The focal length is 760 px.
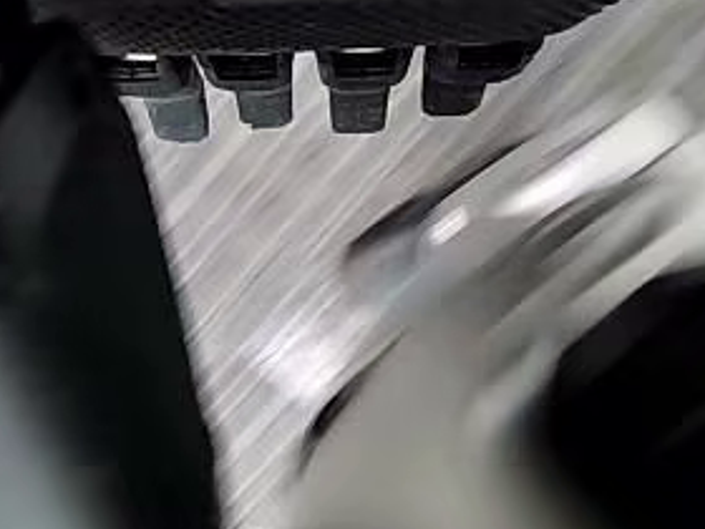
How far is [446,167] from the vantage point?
599mm

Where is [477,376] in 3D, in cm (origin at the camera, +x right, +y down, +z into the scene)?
(1.9, 1.7, 12.0)

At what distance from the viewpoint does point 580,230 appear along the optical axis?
0.191 meters

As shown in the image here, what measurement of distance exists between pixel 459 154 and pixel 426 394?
49.7cm

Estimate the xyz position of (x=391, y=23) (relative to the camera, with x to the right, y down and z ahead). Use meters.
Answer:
(0.004, -0.026, 0.084)

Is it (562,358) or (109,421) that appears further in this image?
(562,358)

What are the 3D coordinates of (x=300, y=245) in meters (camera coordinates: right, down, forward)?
(-0.042, -0.015, 0.611)

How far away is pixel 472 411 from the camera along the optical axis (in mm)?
108

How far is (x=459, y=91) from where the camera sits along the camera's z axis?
0.124 meters

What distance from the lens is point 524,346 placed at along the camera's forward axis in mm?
126

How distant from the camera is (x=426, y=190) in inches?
23.46

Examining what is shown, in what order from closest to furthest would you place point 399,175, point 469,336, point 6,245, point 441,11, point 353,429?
point 6,245
point 441,11
point 353,429
point 469,336
point 399,175

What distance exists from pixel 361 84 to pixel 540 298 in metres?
0.053

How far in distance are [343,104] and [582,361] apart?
2.39 inches

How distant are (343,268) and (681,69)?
0.292 metres

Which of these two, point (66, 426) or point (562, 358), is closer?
point (66, 426)

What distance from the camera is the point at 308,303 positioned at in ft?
2.018

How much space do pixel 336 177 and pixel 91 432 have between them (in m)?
0.556

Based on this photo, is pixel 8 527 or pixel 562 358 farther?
pixel 562 358

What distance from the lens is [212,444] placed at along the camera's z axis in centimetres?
7.3

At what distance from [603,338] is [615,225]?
78 mm

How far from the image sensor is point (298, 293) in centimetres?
61.5

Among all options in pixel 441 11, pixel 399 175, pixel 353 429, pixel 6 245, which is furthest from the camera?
pixel 399 175
